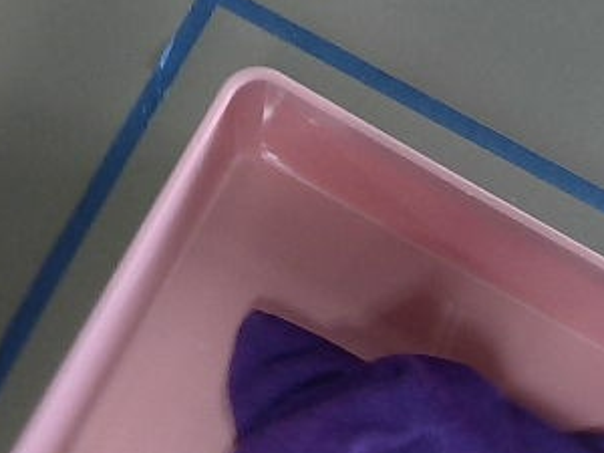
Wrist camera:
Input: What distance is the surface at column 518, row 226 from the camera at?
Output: The camera is 0.332 m from the surface at column 518, row 226.
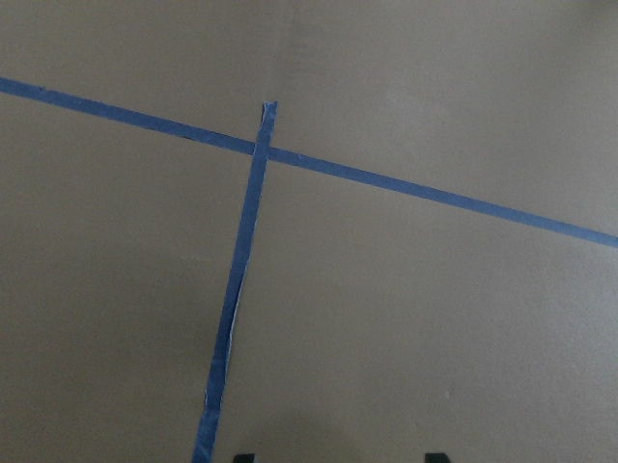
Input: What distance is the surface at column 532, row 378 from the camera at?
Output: The camera is 0.296 m from the surface at column 532, row 378.
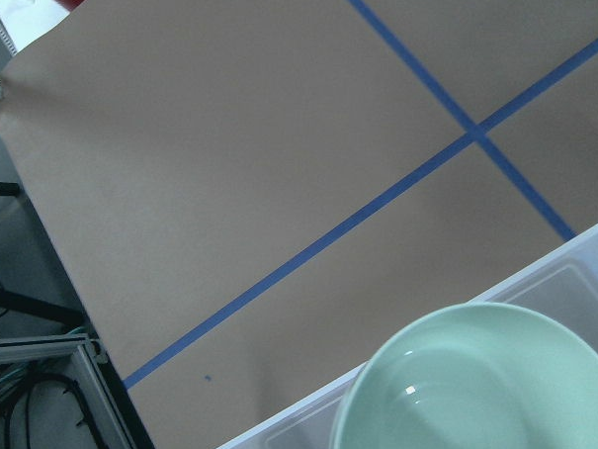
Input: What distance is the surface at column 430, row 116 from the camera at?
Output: The camera is 0.383 m from the surface at column 430, row 116.
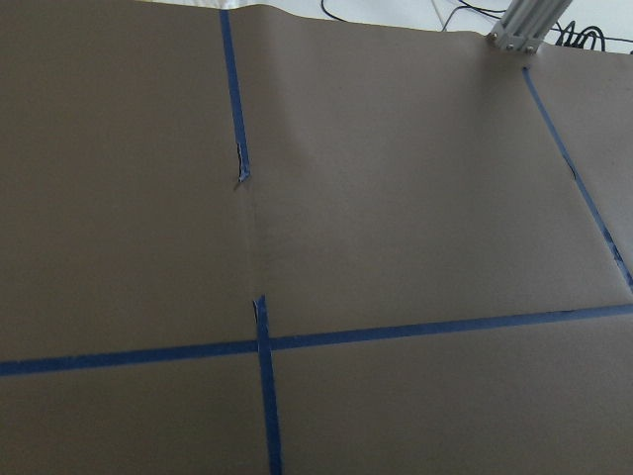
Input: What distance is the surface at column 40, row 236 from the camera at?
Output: The camera is 0.353 m from the surface at column 40, row 236.
